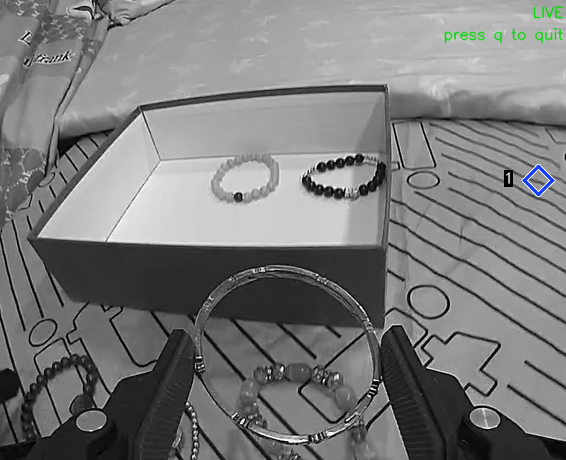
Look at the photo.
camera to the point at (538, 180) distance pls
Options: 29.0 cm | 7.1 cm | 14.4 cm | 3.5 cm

29.0 cm

